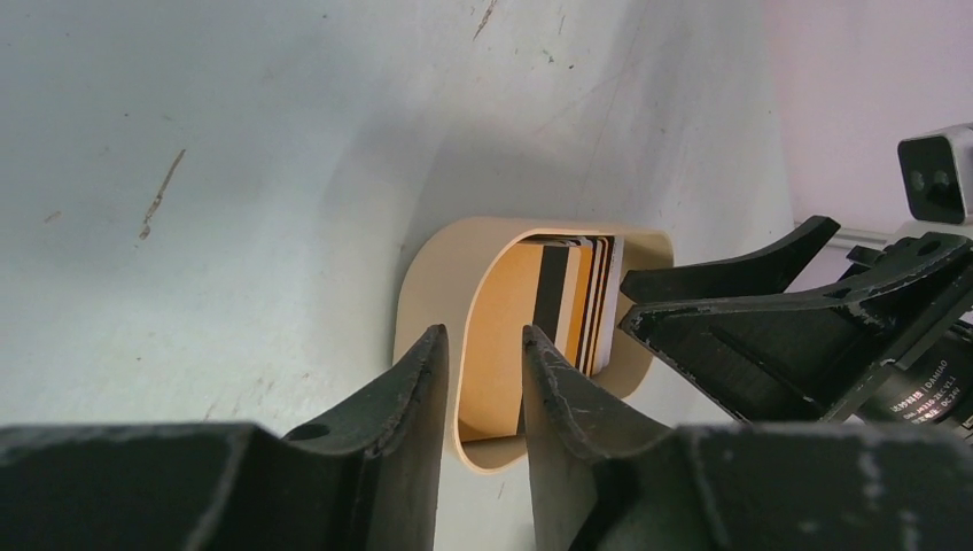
Operator: How deep is the oval tan tray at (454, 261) relative to the fingertips, in the gripper's pointing direction?
Robot: roughly 1.4 inches
Operator: Should the TCP slide left or right to align with the oval tan tray?
Robot: left
